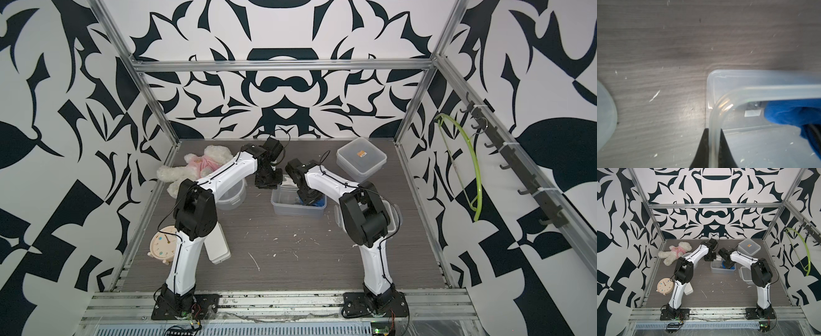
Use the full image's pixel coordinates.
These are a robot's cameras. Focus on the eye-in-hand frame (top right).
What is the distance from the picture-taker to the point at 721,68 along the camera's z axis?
15.1 cm

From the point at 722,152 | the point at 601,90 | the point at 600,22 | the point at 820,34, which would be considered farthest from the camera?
the point at 820,34

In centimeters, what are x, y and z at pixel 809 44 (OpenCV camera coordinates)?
(18.1, -6.7, 16.1)

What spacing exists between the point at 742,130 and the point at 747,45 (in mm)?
157

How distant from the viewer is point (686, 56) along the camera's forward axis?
0.137m

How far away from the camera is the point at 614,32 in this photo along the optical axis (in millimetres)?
117

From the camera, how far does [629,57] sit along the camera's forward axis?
5.02 inches

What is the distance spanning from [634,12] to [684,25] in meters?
0.059

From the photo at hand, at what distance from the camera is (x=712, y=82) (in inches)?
6.13

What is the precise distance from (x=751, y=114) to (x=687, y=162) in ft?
0.524

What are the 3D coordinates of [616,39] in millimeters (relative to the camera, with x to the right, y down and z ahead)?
(-117, -53, 119)

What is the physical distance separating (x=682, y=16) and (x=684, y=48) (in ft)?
0.122

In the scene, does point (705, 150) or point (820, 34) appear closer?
point (705, 150)

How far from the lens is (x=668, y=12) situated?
4.65 inches

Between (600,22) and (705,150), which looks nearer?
(705,150)

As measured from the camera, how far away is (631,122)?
15.6cm

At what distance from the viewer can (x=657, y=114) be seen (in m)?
0.159

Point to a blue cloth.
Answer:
(792, 115)
